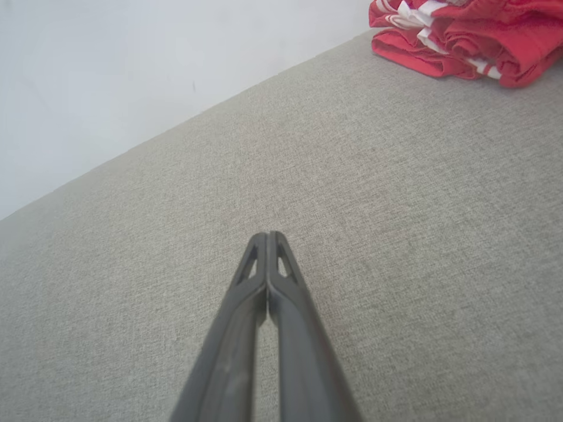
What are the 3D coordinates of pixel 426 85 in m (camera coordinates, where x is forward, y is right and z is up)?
(0.228, 0.111, 0.096)

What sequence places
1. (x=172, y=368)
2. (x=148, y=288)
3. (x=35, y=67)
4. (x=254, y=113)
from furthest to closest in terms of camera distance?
(x=35, y=67), (x=254, y=113), (x=148, y=288), (x=172, y=368)

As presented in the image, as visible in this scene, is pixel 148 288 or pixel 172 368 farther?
pixel 148 288

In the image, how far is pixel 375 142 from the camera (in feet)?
0.666

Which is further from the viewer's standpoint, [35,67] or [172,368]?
[35,67]

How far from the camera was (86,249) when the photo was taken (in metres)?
0.247

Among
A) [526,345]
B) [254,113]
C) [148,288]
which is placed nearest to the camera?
[526,345]

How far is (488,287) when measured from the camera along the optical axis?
0.118 meters

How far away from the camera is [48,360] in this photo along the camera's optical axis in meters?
0.178

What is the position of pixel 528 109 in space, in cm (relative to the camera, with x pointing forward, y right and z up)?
(17.5, 14.9, 6.2)

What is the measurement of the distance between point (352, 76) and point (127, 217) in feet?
0.816

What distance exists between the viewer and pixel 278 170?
0.726 feet

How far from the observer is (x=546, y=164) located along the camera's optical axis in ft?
0.478

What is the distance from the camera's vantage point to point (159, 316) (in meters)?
0.170

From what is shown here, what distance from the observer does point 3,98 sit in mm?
547

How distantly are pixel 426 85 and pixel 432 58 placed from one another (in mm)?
28

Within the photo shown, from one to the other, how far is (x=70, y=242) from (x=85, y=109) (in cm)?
43.1

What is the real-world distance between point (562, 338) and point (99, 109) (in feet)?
2.338

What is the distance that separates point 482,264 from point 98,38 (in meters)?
0.652

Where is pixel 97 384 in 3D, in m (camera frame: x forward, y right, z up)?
(0.155, -0.107, -0.100)

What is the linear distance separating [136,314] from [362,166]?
0.570 feet

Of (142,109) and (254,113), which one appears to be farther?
(142,109)

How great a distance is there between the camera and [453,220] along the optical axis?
144 mm
